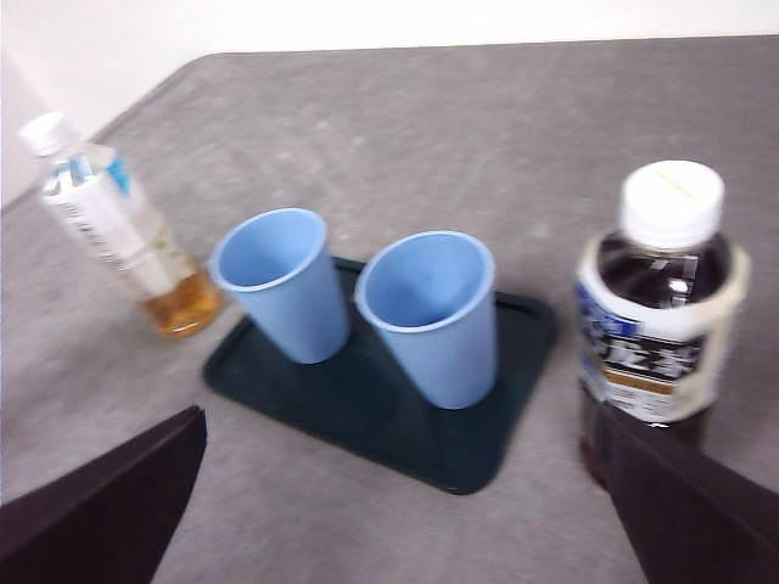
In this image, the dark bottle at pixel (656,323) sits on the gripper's right.
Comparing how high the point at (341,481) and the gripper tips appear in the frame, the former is lower.
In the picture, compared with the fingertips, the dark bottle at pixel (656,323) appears higher.
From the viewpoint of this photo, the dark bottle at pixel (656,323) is 20.9 centimeters away.
